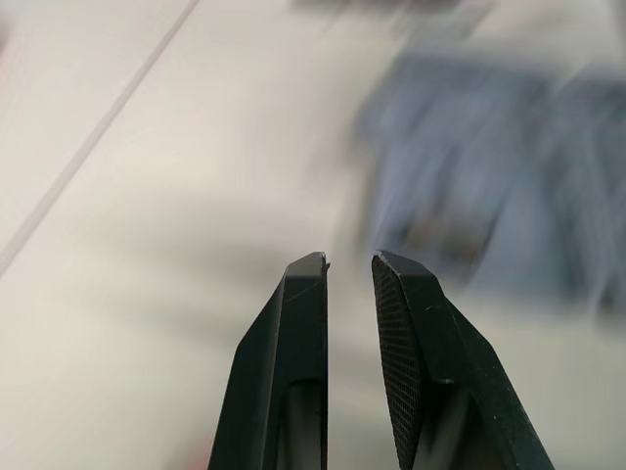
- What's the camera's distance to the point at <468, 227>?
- About 0.215 meters.
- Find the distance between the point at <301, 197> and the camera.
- About 0.226 meters.
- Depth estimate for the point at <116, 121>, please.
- About 0.258 meters.
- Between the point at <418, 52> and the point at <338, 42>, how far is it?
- About 0.061 meters.
